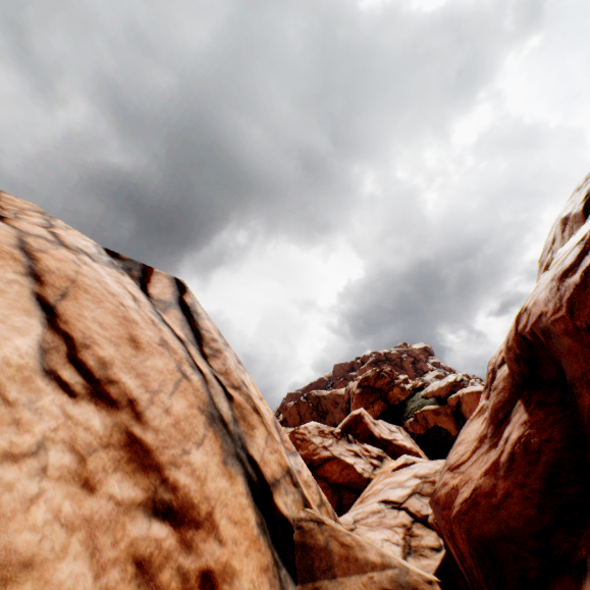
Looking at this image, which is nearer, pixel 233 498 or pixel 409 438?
pixel 233 498

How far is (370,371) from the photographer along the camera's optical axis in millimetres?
69285

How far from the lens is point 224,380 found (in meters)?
10.2

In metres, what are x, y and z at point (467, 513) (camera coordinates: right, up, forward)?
(3.90, -4.94, 7.21)

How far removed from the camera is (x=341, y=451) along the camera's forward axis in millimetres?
22270

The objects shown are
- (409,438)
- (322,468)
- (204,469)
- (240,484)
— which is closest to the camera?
(204,469)

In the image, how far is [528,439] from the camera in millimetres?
6689

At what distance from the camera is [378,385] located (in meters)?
62.9

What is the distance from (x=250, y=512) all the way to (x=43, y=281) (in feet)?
21.2

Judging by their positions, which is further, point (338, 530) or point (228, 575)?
point (338, 530)

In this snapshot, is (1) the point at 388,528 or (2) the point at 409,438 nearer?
(1) the point at 388,528

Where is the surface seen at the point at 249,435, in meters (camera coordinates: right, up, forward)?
(-1.30, -4.04, 9.30)

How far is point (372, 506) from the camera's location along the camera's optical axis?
13611 millimetres

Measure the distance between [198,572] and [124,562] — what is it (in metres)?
1.52

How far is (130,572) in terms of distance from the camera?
4519 mm

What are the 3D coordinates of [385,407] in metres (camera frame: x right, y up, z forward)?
(16.96, -21.01, 60.08)

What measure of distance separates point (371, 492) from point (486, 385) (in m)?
8.85

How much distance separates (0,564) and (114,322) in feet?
15.0

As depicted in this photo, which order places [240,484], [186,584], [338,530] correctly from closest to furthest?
[186,584] < [240,484] < [338,530]

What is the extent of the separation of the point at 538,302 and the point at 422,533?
389 inches

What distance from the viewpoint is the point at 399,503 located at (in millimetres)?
13222

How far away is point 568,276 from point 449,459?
23.4ft

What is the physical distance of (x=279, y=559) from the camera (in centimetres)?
735
